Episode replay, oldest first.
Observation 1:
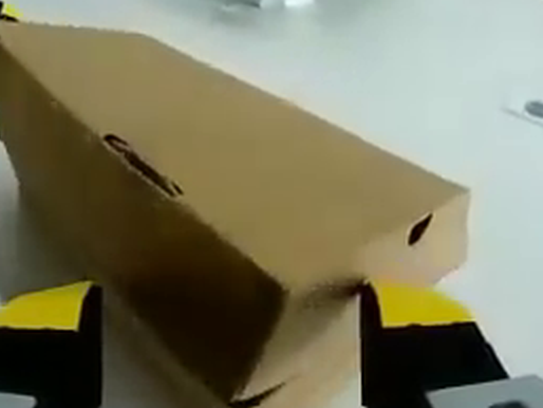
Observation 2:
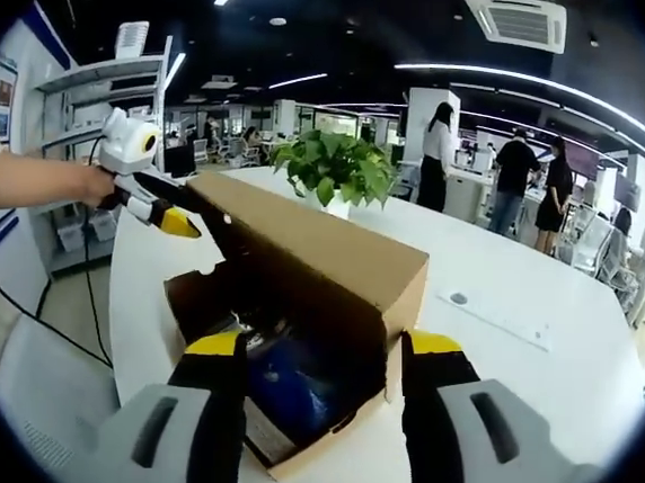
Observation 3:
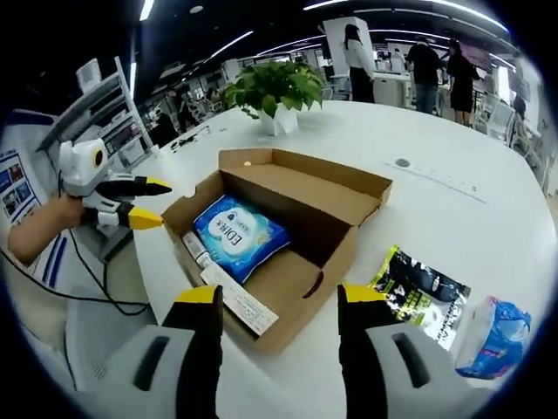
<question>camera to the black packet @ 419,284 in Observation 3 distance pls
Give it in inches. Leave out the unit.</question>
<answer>6.9</answer>
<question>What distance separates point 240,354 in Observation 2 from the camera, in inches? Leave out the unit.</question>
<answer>3.4</answer>
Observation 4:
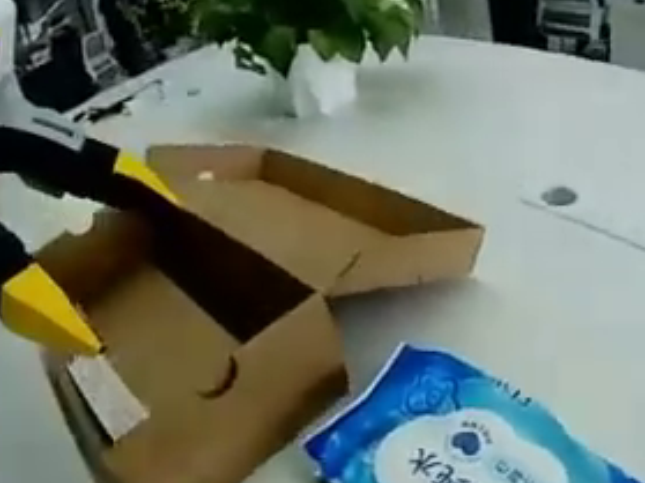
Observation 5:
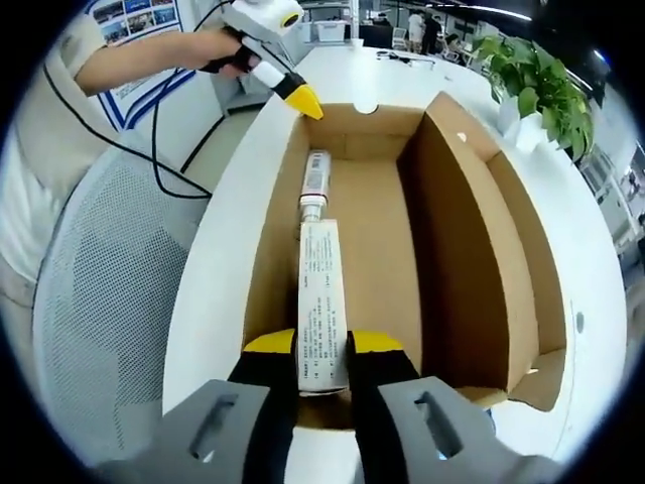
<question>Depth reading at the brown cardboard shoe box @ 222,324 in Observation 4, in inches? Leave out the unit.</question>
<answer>15.9</answer>
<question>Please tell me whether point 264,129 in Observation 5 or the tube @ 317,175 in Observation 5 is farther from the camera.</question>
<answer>point 264,129 in Observation 5</answer>
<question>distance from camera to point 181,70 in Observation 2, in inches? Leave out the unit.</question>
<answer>142.7</answer>
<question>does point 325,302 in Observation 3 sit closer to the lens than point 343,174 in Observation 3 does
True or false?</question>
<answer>true</answer>
